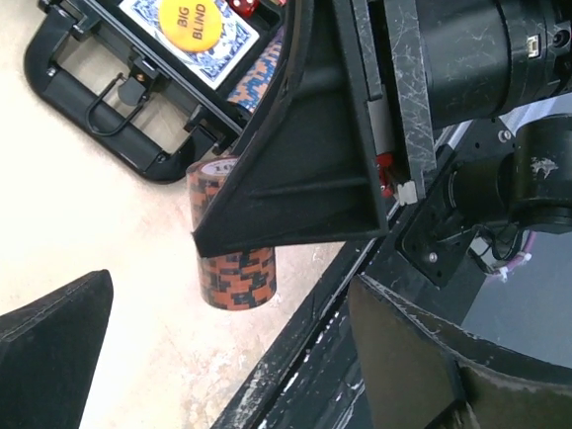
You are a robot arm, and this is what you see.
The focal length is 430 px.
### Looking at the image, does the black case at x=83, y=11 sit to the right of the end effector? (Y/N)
N

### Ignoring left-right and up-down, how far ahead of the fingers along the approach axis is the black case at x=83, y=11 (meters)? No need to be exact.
0.20m

